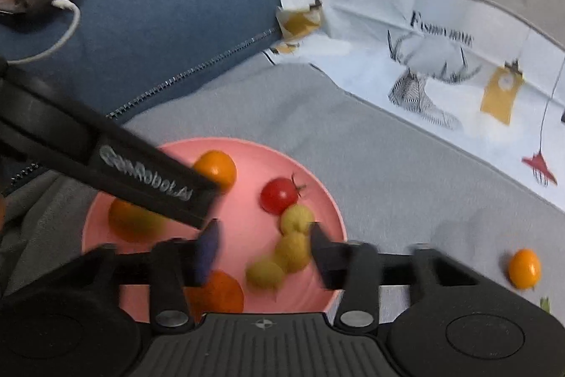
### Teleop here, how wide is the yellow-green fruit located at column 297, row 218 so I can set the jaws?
roughly 2.7 centimeters

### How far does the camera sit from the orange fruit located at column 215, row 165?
roughly 26.3 centimeters

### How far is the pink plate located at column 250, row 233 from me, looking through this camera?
roughly 25.0 centimeters

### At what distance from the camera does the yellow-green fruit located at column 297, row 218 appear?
roughly 24.5 centimeters

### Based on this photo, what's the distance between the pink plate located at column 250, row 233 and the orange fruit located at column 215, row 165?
roughly 6.4 centimeters

